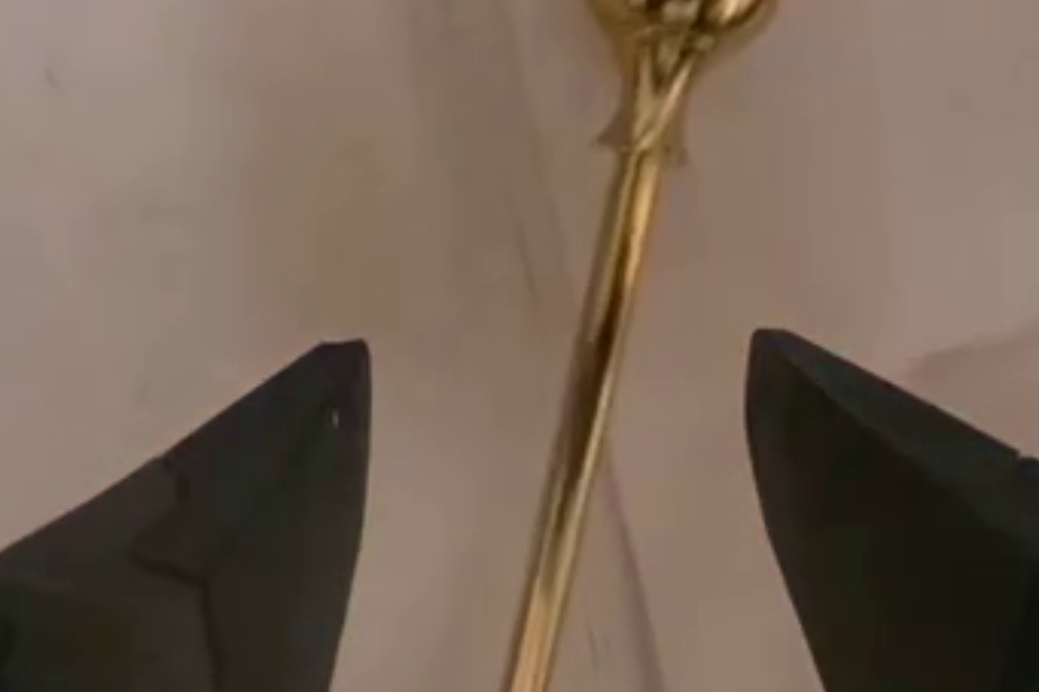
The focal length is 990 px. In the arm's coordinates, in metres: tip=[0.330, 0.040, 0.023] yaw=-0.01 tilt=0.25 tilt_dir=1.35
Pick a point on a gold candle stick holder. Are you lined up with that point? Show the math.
Gold candle stick holder: pixel (617, 260)
Where the gripper would land: (536, 305)
Offset right in the picture ≈ 0.010 m
Offset up in the picture ≈ 0.008 m
Picture right, in the arm's axes = (cos(yaw), sin(yaw)) = (cos(-0.01), sin(-0.01)) = (1.000, -0.010)
Picture up, in the arm's axes = (-sin(yaw), cos(yaw)) = (0.010, 1.000)
Move = offset right × picture right + offset up × picture up = 0.010 × (1.000, -0.010) + 0.008 × (0.010, 1.000) = (0.010, 0.008) m
Target = tip + move = (0.330, 0.040) + (0.010, 0.008) = (0.340, 0.048) m
Length of the move = √(0.010² + 0.008²) = 0.013 m
Lined up (within 0.02 m)? 0.013 < 0.02, so yes
